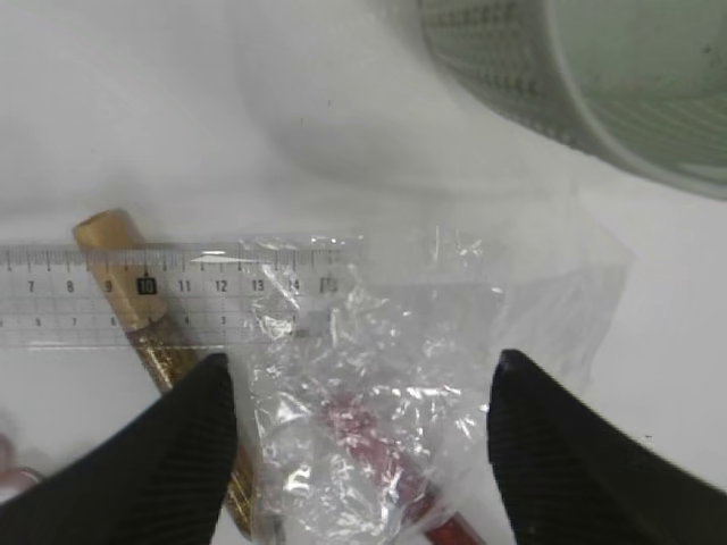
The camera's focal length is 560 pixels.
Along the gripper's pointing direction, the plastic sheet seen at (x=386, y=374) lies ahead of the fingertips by 5.8 cm.
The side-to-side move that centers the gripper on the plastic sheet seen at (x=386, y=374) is 1.0 cm right.
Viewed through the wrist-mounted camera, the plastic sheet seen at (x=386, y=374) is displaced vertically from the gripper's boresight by 4.6 cm down.
